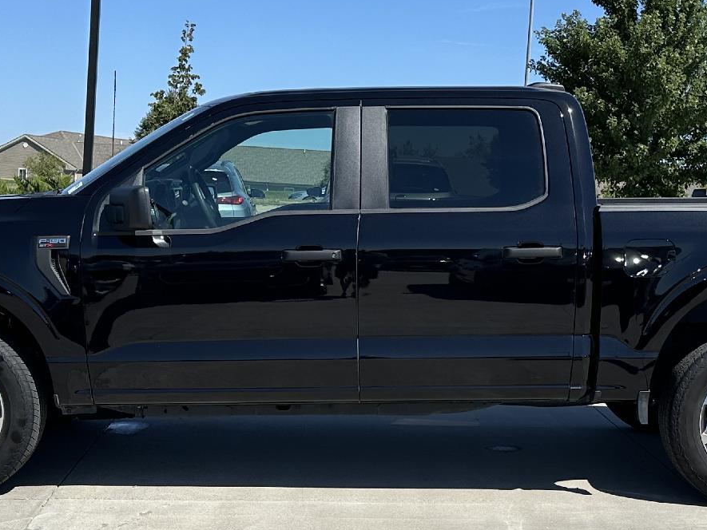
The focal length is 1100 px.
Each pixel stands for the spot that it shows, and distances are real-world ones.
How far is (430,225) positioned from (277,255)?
2.37ft

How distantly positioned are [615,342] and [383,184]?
1.32 metres

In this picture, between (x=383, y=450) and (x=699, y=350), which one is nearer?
(x=699, y=350)

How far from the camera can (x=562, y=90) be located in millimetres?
5393

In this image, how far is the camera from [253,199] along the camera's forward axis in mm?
5277

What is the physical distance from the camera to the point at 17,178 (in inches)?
1242

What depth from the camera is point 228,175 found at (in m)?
5.32

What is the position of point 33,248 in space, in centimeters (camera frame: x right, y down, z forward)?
(-148, -8, 515)

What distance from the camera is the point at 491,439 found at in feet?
21.6

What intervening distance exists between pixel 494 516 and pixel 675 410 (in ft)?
3.24

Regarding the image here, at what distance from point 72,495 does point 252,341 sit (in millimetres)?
1210

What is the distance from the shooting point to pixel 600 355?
5148 millimetres

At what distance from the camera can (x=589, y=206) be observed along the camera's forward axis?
5.15m

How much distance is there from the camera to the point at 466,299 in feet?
16.7

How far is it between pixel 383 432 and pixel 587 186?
233cm

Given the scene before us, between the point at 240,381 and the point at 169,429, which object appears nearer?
the point at 240,381

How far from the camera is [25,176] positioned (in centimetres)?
3313

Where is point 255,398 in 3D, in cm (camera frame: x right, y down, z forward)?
(-46, 63, 518)

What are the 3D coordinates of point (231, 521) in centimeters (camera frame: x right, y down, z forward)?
(-55, 116, 499)

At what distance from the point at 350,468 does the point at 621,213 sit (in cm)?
201

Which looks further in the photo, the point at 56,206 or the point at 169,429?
the point at 169,429
